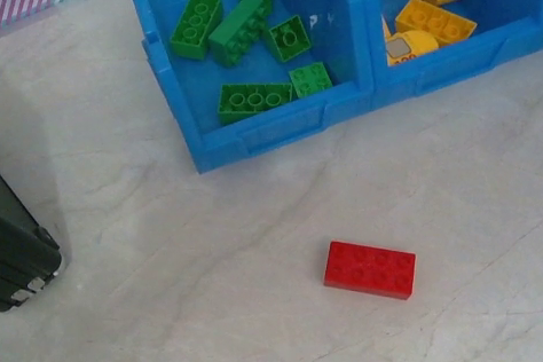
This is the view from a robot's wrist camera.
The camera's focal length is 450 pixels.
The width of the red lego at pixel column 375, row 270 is 35mm.
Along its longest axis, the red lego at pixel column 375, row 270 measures 62mm.
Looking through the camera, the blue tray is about 356mm away.
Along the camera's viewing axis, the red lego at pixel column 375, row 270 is 335mm out.
